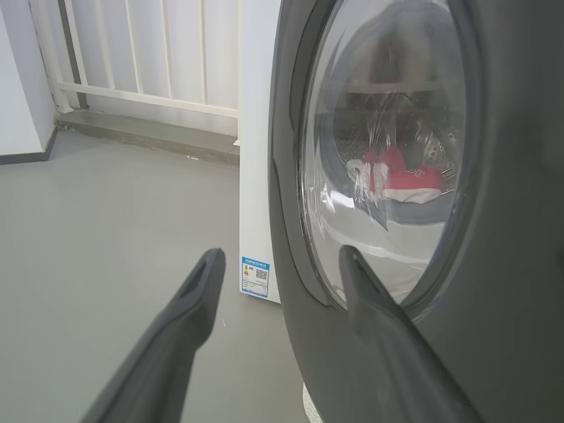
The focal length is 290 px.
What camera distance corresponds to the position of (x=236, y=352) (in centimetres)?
60.6

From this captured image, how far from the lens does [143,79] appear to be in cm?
119.2

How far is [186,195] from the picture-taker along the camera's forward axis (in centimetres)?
106.7

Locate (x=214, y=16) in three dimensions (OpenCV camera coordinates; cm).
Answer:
(-23.4, -68.4, 102.3)

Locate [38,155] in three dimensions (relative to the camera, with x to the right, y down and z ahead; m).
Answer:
(-0.964, -0.222, 1.139)

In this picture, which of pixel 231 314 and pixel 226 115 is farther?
pixel 226 115

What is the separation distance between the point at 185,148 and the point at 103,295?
67.7 cm

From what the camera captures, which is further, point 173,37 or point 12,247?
point 173,37

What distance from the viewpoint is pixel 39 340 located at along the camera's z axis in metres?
0.58

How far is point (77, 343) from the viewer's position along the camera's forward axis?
586mm

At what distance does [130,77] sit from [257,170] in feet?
3.29

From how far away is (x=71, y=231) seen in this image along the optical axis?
2.883 feet

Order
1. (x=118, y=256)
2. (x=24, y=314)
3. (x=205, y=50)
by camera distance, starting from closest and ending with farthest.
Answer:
(x=24, y=314) → (x=118, y=256) → (x=205, y=50)

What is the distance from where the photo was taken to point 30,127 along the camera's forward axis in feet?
3.52

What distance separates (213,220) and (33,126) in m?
0.79

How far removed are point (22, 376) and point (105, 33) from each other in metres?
1.20

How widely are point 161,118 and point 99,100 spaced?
0.977 ft

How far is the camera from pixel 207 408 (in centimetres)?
50.2

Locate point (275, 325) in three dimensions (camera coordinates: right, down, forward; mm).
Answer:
(-14, 276, 671)

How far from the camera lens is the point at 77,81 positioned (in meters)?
1.25

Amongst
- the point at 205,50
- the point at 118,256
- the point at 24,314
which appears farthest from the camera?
the point at 205,50

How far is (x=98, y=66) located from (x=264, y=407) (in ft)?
4.59

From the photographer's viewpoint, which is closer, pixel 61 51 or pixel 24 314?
pixel 24 314
